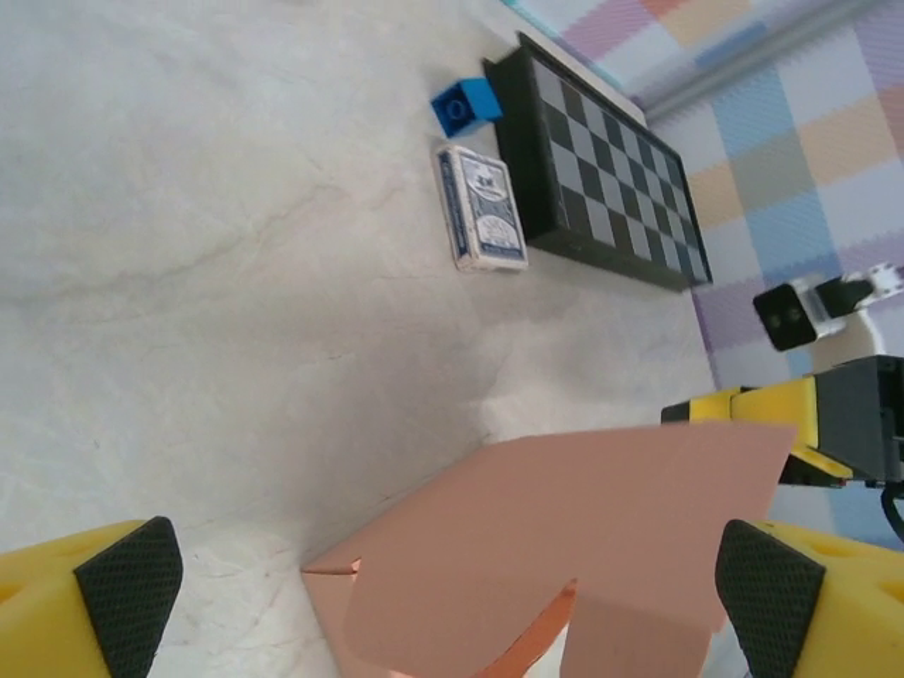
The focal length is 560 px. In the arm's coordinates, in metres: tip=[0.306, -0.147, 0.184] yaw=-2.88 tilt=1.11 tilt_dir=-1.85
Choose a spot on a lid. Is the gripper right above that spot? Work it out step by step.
Lid: pixel (565, 551)
Spot straight below the gripper: (115, 574)
Offset right in the picture ~ 0.095 m
Offset up in the picture ~ 0.006 m
Picture right, in the arm's axes = (cos(yaw), sin(yaw)) = (cos(-2.88), sin(-2.88)) = (-0.966, -0.259)
Picture up, in the arm's axes = (-sin(yaw), cos(yaw)) = (0.259, -0.966)
Move = offset right * picture right + offset up * picture up = 0.095 * (-0.966, -0.259) + 0.006 * (0.259, -0.966) = (-0.090, -0.030) m
Goal = tip + move = (0.306, -0.147) + (-0.090, -0.030) = (0.216, -0.177) m
Length of the move = sqrt((-0.090)**2 + (-0.030)**2) = 0.095 m
Lined up (within 0.02 m)? 0.095 >= 0.02, so no
